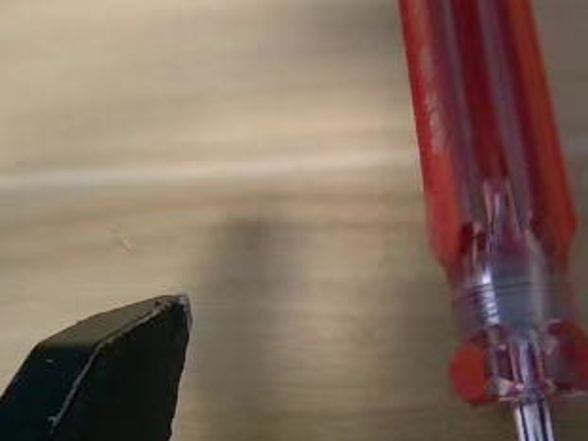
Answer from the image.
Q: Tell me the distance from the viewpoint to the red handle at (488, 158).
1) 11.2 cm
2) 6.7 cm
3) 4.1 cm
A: 1
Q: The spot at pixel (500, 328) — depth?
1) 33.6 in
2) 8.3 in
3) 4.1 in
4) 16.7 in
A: 3
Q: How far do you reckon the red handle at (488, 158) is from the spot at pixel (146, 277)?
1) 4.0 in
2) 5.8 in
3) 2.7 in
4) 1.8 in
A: 3
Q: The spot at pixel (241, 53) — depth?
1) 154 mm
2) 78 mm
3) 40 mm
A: 1
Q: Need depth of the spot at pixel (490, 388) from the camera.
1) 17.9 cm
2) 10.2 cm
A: 2
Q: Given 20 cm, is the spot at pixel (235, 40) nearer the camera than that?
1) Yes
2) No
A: 1
